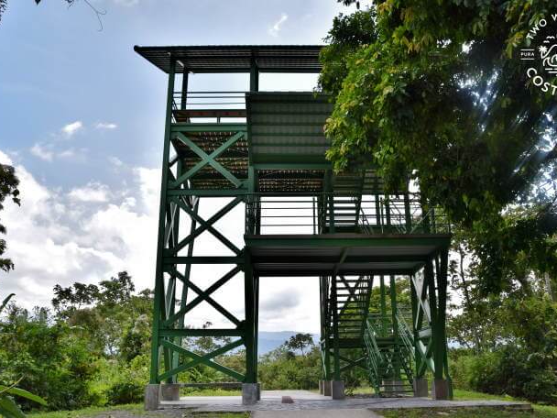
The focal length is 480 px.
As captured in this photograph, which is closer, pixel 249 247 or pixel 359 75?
pixel 359 75

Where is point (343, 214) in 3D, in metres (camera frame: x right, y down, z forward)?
(2.07, 0.16, 15.31)

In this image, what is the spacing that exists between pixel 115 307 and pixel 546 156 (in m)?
24.2

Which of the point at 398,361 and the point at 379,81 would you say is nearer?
the point at 379,81

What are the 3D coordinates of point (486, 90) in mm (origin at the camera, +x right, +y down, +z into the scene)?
(3322, -1900, 7571)

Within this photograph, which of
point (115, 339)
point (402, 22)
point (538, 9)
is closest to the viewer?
point (538, 9)

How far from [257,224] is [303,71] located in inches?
214

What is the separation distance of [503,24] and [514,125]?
247 centimetres

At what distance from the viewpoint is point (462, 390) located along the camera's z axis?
16.8m

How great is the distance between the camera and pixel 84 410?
1072 centimetres

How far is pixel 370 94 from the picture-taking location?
24.8 ft

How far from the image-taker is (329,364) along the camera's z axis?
1517 centimetres

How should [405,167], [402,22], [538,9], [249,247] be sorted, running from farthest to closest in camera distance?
1. [249,247]
2. [405,167]
3. [402,22]
4. [538,9]

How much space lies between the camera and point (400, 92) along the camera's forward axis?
6798 millimetres

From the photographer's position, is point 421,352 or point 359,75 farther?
point 421,352

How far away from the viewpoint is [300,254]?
41.7 feet

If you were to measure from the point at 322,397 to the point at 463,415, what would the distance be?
6.03 m

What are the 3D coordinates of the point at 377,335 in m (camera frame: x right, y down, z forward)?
(3.77, 4.81, 18.07)

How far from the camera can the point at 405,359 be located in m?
15.0

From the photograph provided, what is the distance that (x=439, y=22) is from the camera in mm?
5899

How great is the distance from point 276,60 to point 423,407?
10.4m

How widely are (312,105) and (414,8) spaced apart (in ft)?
23.2

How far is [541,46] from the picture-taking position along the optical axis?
19.0 feet
